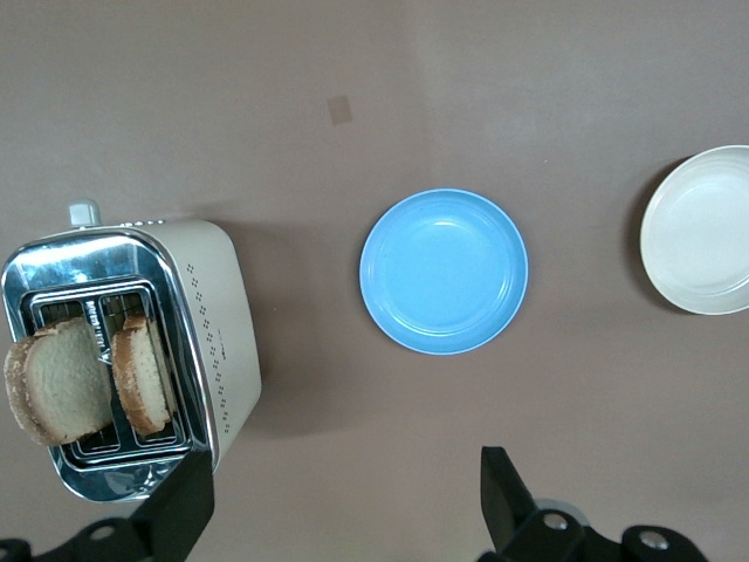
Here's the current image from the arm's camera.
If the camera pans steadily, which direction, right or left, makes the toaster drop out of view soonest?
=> Right
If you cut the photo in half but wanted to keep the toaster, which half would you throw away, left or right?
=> Right
